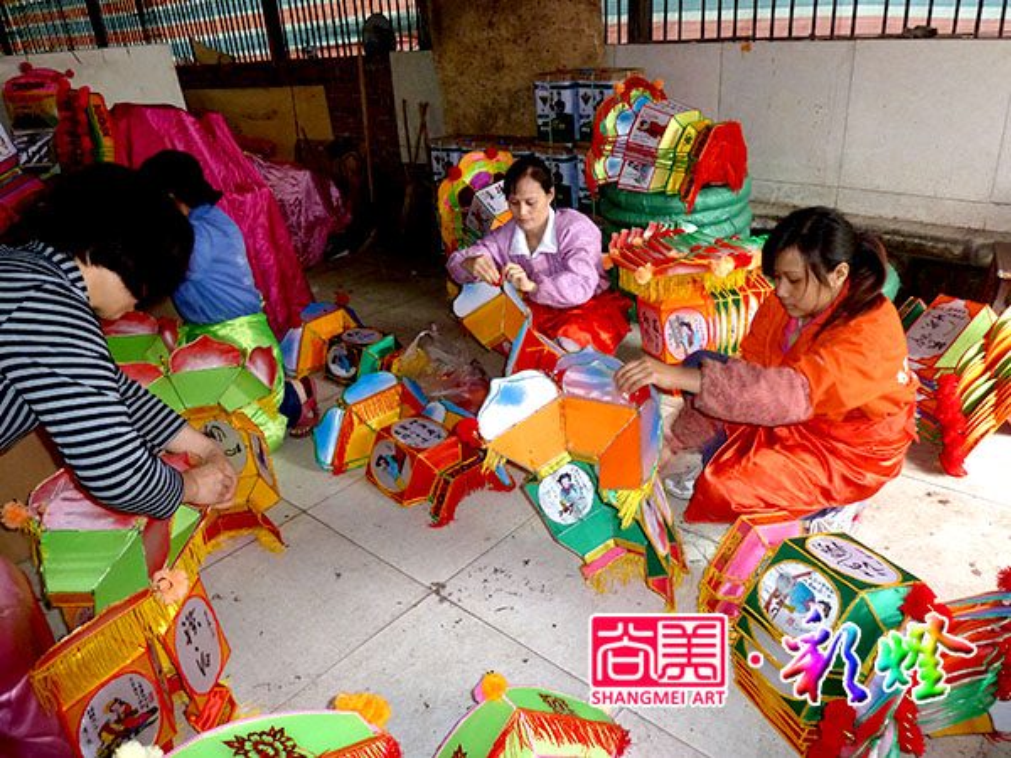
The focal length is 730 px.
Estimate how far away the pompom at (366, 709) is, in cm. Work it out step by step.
Edges: (334, 697), (389, 719)
True span ≈ 8.8 cm
Span in the image = √((389 − 334)² + (719 − 697)²) = 59 px
Depth = focal length × true span ÷ span in the image = 730 × 8.8 ÷ 59 = 108.9 cm
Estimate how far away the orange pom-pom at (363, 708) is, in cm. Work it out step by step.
Edges: (334, 697), (389, 720)
True span ≈ 8.8 cm
Span in the image = √((389 − 334)² + (720 − 697)²) = 60 px
Depth = focal length × true span ÷ span in the image = 730 × 8.8 ÷ 60 = 107.1 cm
